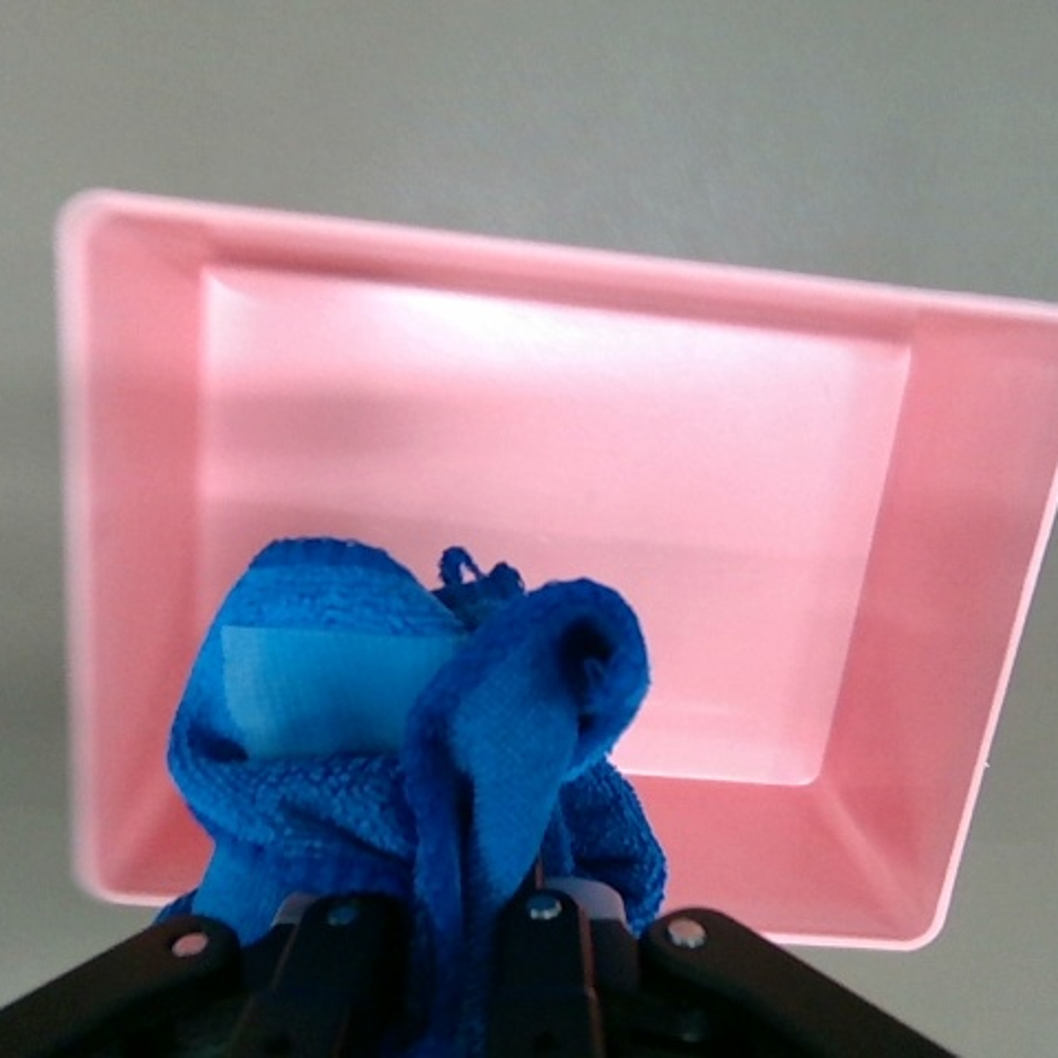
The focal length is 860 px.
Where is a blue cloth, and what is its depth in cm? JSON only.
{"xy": [457, 765], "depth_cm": 12.5}
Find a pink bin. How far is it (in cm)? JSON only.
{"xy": [805, 468], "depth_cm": 36.6}
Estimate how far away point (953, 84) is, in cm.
33.1
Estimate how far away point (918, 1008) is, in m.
0.447
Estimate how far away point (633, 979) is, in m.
0.108
